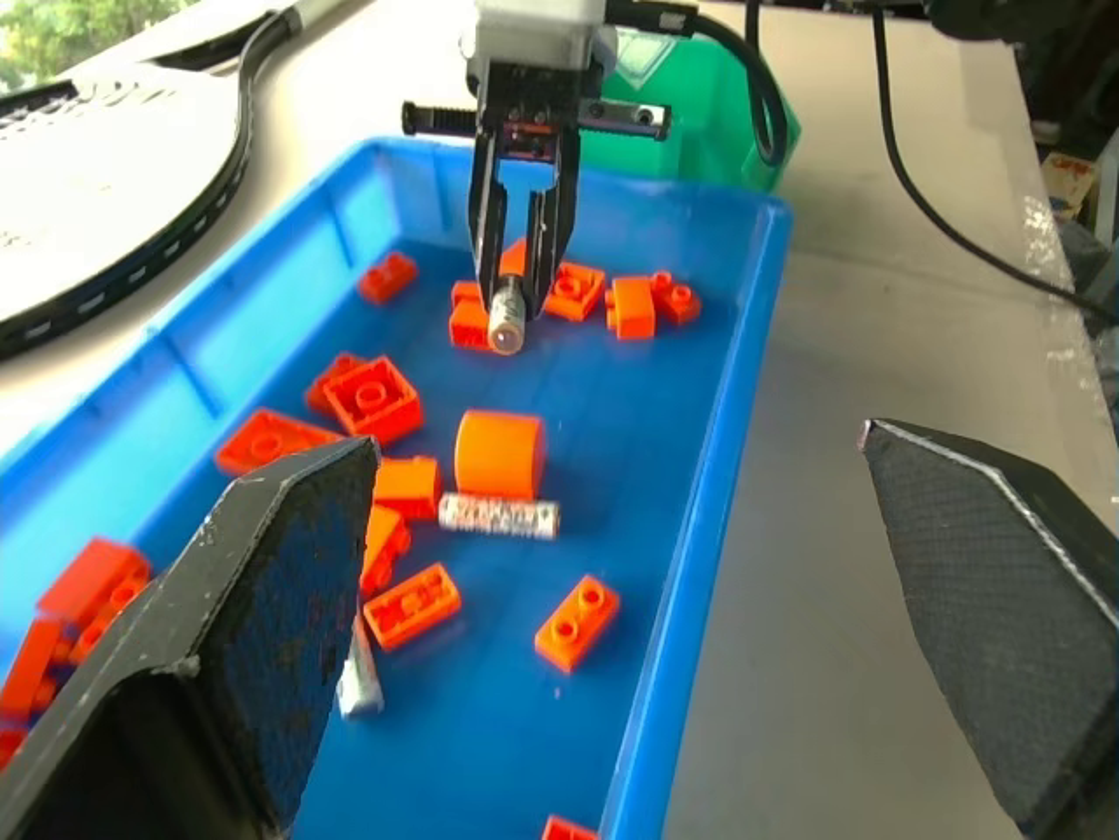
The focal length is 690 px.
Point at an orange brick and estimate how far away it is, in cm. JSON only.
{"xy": [422, 602], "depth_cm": 24.1}
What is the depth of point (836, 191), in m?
0.43
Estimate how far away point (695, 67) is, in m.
0.42
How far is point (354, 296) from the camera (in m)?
0.36
